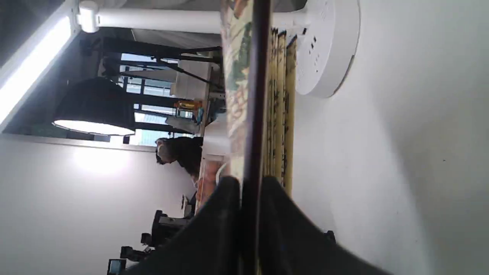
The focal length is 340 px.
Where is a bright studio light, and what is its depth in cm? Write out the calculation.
Position in the image: (21, 80)
Edge pixels: (23, 61), (40, 75)
Apparent size = √((40 - 23)² + (75 - 61)²) = 22 px
Real size ≈ 2.0 cm
Distance = focal length · real size / apparent size = 340 · 2.0 / 22 = 30.9 cm
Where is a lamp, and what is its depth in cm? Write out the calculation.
Position in the image: (96, 107)
Edge pixels: (93, 133), (98, 77)
Apparent size = √((98 - 93)² + (133 - 77)²) = 56 px
Real size ≈ 59.7 cm
Distance = focal length · real size / apparent size = 340 · 59.7 / 56 = 362.5 cm
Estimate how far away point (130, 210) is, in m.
3.60
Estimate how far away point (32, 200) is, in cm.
343.3
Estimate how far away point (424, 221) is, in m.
0.27
